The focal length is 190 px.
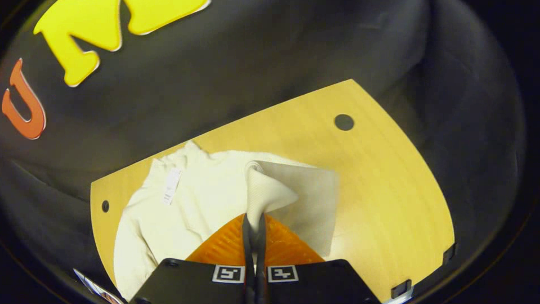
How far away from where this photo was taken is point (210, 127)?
504mm

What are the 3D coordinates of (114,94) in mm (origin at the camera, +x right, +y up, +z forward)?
(-332, 134, 258)

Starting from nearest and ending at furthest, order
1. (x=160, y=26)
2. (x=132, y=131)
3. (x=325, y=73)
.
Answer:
(x=160, y=26) < (x=132, y=131) < (x=325, y=73)

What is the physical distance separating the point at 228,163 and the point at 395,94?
2.523 feet

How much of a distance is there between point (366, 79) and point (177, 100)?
0.599 metres

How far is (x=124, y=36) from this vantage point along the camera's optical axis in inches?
6.52

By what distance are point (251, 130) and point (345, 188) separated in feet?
0.973

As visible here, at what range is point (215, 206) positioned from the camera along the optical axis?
388mm

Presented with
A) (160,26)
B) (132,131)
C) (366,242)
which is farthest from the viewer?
(132,131)

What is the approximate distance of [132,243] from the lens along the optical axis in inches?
13.69

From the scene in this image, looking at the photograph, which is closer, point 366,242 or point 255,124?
point 366,242

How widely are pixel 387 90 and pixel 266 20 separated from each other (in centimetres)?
60.2

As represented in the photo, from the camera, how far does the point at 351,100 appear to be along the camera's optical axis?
1.612 ft

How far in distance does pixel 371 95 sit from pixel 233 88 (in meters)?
0.536

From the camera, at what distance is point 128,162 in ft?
1.560

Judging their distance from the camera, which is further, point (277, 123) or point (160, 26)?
point (277, 123)

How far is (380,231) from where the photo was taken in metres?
0.301

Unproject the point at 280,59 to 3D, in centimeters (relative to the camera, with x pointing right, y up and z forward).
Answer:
(2.9, 23.8, 36.3)

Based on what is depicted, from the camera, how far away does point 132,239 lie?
1.158ft

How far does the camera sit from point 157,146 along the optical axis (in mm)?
478

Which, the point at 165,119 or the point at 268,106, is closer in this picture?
the point at 165,119

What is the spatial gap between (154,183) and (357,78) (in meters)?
0.739

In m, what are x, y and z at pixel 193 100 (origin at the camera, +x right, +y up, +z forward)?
(-0.180, 0.138, 0.383)
